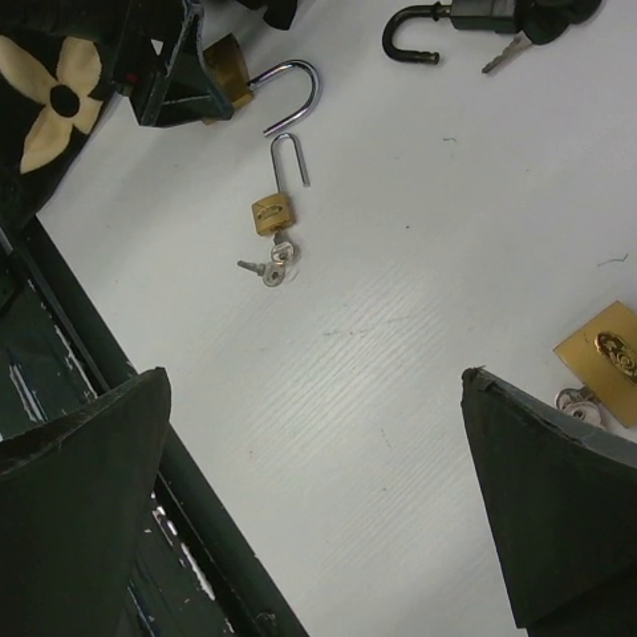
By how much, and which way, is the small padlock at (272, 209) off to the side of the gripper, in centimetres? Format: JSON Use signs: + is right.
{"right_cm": -3.5}
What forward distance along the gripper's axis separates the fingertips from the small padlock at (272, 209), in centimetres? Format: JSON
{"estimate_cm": 23.9}
